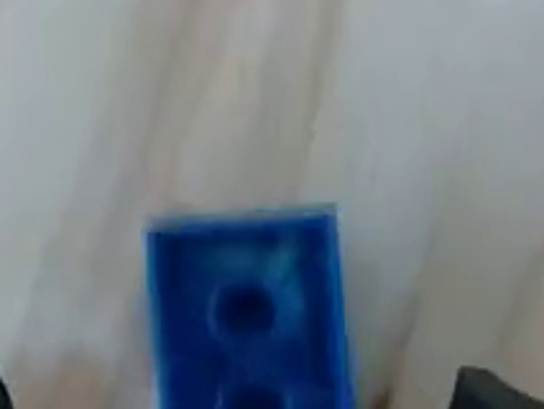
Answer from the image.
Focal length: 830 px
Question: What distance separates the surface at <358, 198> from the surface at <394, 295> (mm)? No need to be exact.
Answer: 19

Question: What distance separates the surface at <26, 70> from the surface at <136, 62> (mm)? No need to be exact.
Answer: 21

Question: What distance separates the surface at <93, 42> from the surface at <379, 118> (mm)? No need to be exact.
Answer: 55

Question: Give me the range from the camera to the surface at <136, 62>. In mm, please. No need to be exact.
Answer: 155

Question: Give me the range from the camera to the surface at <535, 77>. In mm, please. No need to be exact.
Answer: 165

